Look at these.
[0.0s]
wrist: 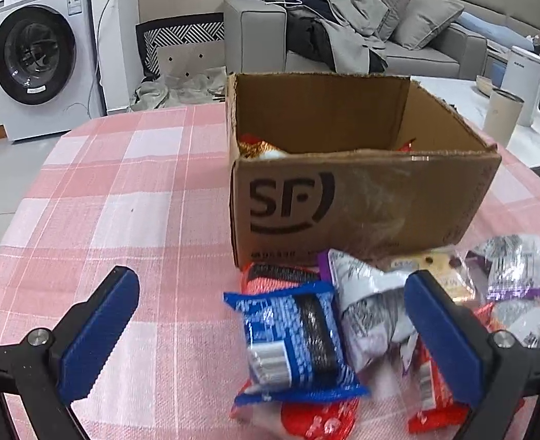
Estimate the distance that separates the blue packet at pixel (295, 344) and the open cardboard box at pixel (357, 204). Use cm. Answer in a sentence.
The open cardboard box at pixel (357, 204) lies at a distance from the blue packet at pixel (295, 344) of about 10.9 centimeters.
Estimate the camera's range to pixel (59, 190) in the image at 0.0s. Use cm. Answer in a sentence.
In camera coordinates, pixel (59, 190) in the image at 0.0s has a depth of 37.5 centimeters.
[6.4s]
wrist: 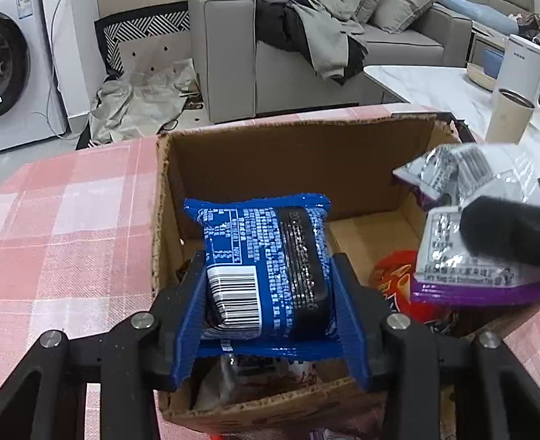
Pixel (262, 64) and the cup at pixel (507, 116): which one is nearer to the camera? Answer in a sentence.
Of the two, pixel (262, 64) and the cup at pixel (507, 116), the one nearest the camera is the cup at pixel (507, 116).
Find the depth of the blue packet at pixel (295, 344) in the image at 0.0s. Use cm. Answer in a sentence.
The blue packet at pixel (295, 344) in the image at 0.0s lies at roughly 17.6 centimeters from the camera.
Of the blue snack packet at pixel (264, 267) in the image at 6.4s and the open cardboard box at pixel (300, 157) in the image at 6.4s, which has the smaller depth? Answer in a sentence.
In the depth comparison of the blue snack packet at pixel (264, 267) in the image at 6.4s and the open cardboard box at pixel (300, 157) in the image at 6.4s, the closer one is the blue snack packet.
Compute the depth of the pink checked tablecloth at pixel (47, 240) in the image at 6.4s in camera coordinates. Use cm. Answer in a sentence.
The camera sees the pink checked tablecloth at pixel (47, 240) in the image at 6.4s at a depth of 30.7 centimeters.
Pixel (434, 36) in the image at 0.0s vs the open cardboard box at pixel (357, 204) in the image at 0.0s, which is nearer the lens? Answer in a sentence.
From the camera's viewpoint, the closer of pixel (434, 36) in the image at 0.0s and the open cardboard box at pixel (357, 204) in the image at 0.0s is the open cardboard box at pixel (357, 204) in the image at 0.0s.
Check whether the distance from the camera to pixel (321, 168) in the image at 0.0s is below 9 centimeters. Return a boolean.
False
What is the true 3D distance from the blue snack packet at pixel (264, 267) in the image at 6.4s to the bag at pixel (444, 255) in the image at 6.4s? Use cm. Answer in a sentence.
The distance from the blue snack packet at pixel (264, 267) in the image at 6.4s to the bag at pixel (444, 255) in the image at 6.4s is 7.0 centimeters.
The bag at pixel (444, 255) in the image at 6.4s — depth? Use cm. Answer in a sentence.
The bag at pixel (444, 255) in the image at 6.4s appears at a camera distance of 10.7 centimeters.
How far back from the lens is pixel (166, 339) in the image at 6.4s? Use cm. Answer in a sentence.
Relative to the camera, pixel (166, 339) in the image at 6.4s sits at a depth of 7.6 centimeters.
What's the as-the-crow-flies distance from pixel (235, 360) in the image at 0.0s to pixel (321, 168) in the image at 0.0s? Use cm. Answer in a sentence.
The distance from pixel (235, 360) in the image at 0.0s to pixel (321, 168) in the image at 0.0s is 15.7 centimeters.
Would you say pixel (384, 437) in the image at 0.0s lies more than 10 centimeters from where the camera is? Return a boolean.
True
